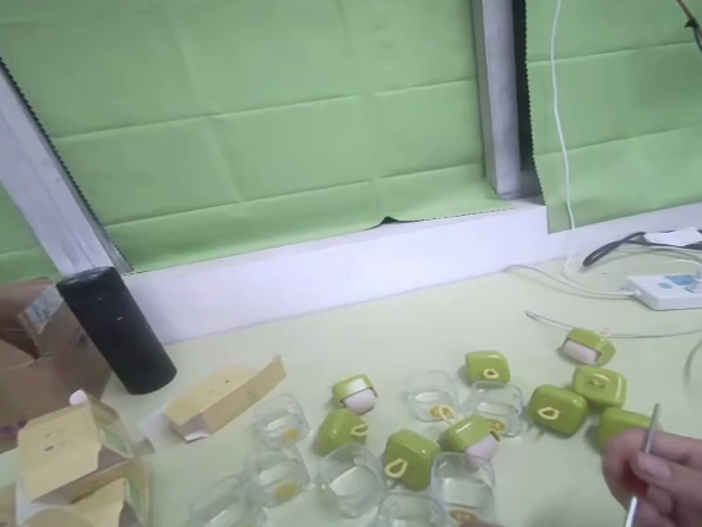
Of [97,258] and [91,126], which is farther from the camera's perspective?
[97,258]

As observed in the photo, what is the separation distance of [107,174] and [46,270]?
0.850 ft

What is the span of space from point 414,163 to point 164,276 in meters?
0.493

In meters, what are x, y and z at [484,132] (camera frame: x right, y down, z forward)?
(0.243, -0.319, 0.679)

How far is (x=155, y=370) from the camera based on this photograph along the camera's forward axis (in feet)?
1.846

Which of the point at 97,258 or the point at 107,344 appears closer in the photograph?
the point at 107,344

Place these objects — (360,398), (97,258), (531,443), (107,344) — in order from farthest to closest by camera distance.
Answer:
(97,258), (107,344), (360,398), (531,443)

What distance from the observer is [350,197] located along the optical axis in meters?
0.692

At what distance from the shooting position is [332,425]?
405 mm

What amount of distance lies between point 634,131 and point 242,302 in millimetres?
802

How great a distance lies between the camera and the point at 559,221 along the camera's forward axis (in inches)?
27.62

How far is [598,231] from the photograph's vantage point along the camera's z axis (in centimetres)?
73.2

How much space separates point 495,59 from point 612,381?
0.621 metres

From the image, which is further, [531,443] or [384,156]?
[384,156]

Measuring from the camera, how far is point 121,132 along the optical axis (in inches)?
21.78

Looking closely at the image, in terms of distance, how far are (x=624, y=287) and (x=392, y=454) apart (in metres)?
0.485

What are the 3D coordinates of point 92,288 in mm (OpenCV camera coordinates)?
(-307, 36, 473)

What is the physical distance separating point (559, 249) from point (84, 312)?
748 millimetres

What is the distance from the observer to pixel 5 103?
0.492 meters

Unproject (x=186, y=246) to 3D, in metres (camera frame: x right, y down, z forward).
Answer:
(-0.285, -0.043, 0.680)

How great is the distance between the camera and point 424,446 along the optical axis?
1.185ft

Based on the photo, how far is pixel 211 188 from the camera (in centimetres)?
62.7

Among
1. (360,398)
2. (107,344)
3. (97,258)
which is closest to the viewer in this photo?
(360,398)
